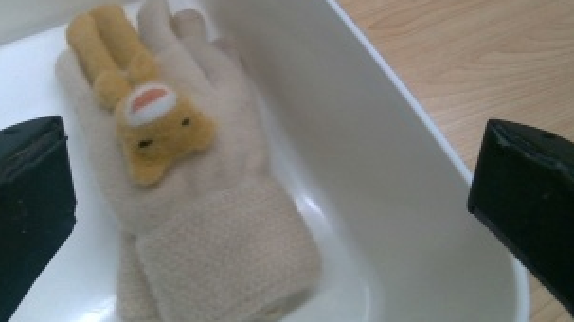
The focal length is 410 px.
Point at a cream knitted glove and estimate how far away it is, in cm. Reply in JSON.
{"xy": [226, 249], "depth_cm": 16.7}
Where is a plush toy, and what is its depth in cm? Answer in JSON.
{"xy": [165, 129], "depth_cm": 16.5}
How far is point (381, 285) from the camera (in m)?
0.20
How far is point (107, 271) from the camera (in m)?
0.20
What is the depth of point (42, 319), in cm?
18.9
